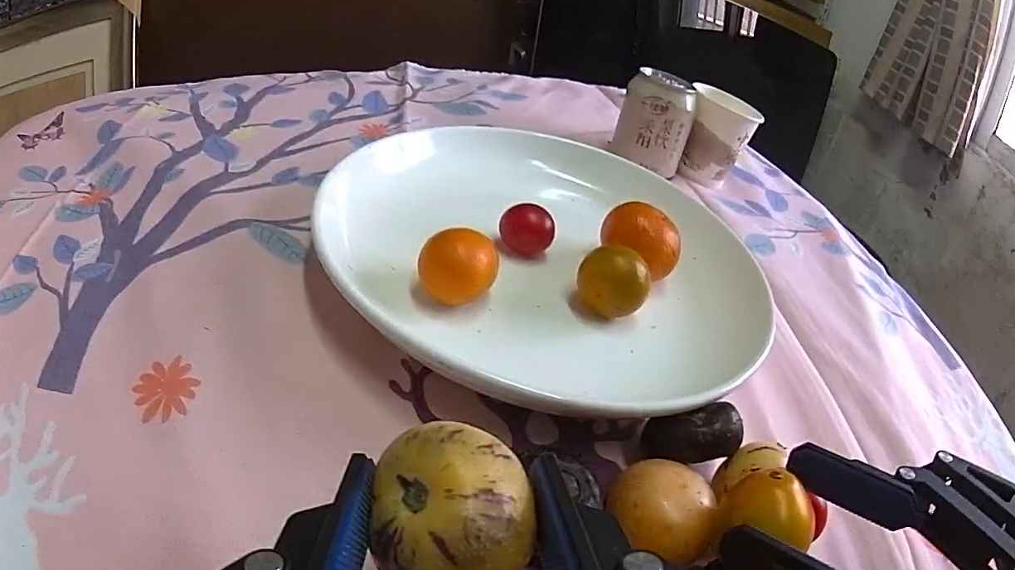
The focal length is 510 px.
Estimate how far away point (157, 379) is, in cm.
19.5
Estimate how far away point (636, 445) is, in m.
0.21
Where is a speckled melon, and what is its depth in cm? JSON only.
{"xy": [453, 513], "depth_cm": 9.7}
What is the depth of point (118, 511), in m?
0.15
